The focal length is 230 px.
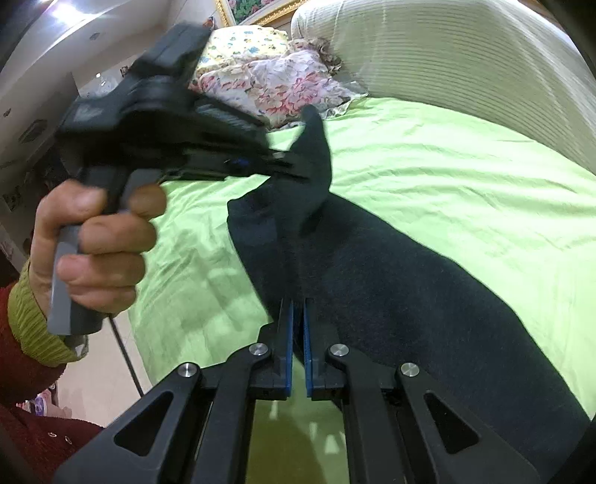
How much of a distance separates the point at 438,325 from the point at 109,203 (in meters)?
0.225

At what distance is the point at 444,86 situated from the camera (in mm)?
350

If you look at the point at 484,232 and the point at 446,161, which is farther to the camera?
the point at 446,161

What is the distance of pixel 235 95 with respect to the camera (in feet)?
1.652

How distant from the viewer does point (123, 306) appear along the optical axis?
4.09 inches

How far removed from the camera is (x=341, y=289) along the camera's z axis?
18.8 centimetres

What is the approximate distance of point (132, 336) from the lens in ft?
0.750

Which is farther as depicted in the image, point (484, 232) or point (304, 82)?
point (304, 82)

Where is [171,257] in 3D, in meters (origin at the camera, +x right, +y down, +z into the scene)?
(-0.189, 0.017, 0.317)

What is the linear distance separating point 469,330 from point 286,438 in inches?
6.20

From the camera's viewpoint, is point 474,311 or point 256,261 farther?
point 256,261

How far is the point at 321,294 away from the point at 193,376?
0.456 ft

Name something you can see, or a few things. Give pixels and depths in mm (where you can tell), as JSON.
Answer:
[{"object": "white ribbed headboard cushion", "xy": [447, 60]}, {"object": "floral quilt", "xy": [276, 86], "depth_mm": 506}, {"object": "tiled floor", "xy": [101, 376]}, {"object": "pants", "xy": [391, 283]}]

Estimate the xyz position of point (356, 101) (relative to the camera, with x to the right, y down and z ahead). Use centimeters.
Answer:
(15.9, -37.1, 49.2)

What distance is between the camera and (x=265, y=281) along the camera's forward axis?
0.722ft

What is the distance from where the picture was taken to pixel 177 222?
0.379 meters

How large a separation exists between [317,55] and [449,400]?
77.9cm

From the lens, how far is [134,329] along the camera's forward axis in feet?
0.778
